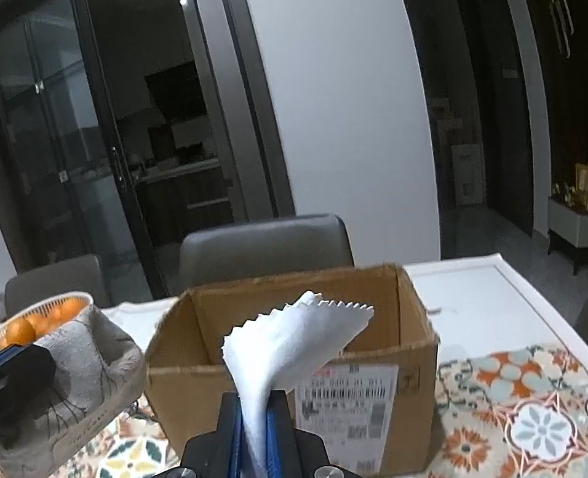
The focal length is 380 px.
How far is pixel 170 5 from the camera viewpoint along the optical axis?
2.981 meters

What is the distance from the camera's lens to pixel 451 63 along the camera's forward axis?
10.271 ft

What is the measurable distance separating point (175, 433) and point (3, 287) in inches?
84.59

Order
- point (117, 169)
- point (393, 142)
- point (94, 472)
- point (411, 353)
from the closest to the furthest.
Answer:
point (411, 353)
point (94, 472)
point (393, 142)
point (117, 169)

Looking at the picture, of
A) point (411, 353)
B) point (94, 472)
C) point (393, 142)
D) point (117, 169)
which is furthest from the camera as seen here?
point (117, 169)

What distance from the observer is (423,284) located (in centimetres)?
63.0

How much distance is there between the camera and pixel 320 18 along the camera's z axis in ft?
4.179

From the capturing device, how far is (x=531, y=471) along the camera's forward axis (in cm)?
25.2

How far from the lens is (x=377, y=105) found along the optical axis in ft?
4.507

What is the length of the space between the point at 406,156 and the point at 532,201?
5.615 feet

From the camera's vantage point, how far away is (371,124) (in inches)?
55.03

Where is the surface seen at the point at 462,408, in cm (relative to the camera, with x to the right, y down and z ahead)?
(18.8, 17.3, 35.2)

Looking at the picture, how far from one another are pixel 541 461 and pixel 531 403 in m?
0.081

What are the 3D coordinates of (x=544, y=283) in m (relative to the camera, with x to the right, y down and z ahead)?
(1.484, 0.191, 1.880)

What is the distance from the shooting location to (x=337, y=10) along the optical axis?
1258 mm

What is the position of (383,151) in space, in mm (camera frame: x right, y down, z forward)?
(349, -346, 1428)

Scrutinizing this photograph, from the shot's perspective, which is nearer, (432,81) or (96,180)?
(96,180)

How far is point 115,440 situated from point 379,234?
131.7cm

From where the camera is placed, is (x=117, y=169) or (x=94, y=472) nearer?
(x=94, y=472)

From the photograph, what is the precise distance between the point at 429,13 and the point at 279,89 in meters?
2.652

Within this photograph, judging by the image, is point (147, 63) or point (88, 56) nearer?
point (88, 56)

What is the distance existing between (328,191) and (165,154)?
2776 mm

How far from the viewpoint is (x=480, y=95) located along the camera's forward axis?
3047 mm
